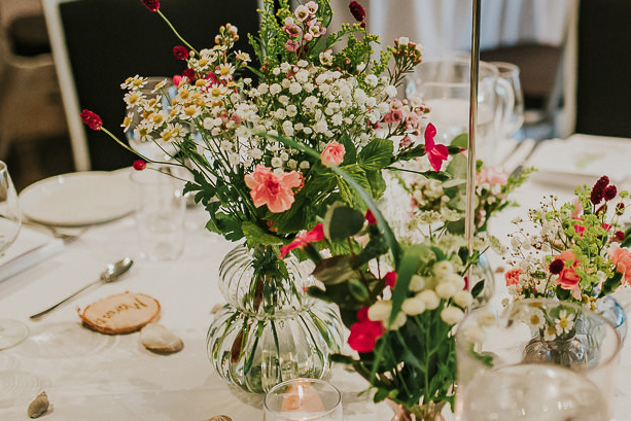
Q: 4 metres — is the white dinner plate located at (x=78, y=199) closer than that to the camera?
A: Yes
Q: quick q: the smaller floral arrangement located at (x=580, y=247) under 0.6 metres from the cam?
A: No
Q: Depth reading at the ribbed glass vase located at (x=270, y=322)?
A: Approx. 1.53 metres
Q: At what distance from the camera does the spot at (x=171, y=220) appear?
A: Approx. 1.88 metres
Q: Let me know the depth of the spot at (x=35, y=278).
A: Approx. 1.77 metres
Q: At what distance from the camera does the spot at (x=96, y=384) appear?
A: Approx. 1.56 metres
